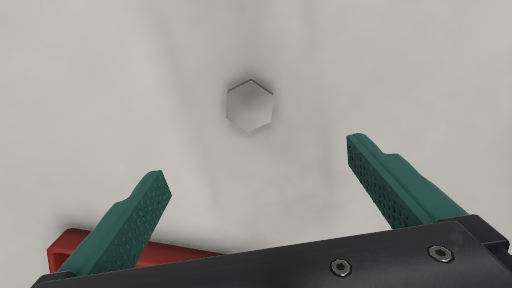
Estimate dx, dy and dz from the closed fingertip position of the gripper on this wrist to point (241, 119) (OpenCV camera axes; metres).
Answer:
(-0.013, -0.038, 0.089)

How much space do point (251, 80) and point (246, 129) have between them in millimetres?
47

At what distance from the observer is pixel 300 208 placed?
29.8cm

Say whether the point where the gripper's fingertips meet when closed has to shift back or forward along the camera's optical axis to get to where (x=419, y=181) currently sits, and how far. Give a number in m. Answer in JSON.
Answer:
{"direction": "back", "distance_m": 0.059}

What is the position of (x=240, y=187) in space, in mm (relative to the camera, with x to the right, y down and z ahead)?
(-18, 50, 287)

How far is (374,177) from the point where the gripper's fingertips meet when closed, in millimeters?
68

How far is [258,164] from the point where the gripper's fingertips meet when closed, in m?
0.123

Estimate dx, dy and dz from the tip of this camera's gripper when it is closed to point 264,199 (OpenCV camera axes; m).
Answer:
(0.011, 0.051, 0.141)

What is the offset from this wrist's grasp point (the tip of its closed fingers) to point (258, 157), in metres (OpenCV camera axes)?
(0.004, 0.001, 0.119)

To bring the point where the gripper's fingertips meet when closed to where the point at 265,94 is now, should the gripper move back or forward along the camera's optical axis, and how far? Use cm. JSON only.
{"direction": "forward", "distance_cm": 7.9}

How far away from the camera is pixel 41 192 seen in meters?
0.291

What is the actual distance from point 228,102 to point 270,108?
4.0 cm

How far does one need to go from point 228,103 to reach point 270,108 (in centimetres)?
4.0

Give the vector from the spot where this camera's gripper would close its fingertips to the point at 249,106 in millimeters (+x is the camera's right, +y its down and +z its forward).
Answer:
(-5, -49, 84)

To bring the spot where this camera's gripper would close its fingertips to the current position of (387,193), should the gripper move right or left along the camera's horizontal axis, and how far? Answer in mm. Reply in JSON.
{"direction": "right", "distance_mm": 53}

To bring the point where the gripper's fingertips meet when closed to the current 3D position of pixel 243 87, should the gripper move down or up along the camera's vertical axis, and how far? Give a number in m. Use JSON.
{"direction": "up", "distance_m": 0.066}

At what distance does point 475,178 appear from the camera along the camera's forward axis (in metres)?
0.280

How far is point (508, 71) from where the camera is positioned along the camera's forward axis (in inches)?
9.18

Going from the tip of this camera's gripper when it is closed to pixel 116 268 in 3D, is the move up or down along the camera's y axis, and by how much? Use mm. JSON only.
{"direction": "down", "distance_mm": 36}

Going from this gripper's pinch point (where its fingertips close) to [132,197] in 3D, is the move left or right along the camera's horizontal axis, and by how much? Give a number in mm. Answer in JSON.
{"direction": "left", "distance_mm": 61}
